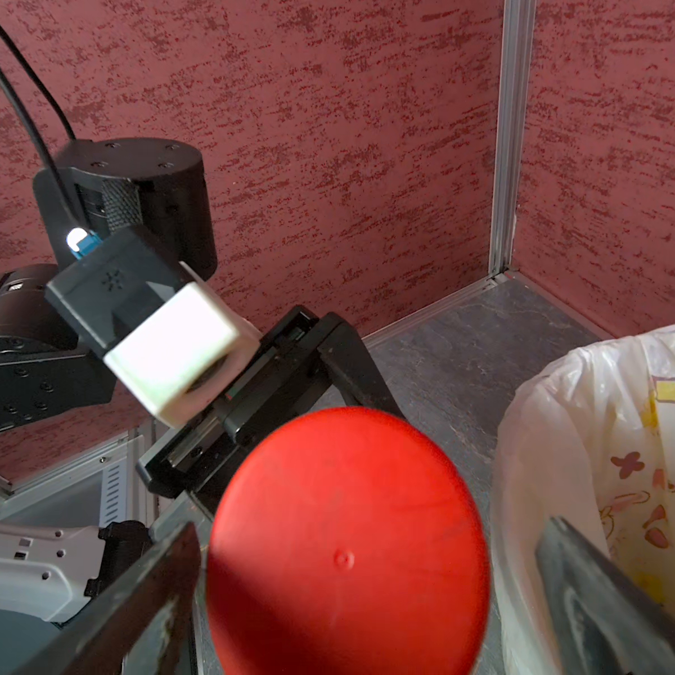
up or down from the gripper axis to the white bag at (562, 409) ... down
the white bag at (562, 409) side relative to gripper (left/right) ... right
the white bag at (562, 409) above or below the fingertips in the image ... above
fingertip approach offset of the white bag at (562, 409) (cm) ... 13.0
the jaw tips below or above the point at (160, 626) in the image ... above
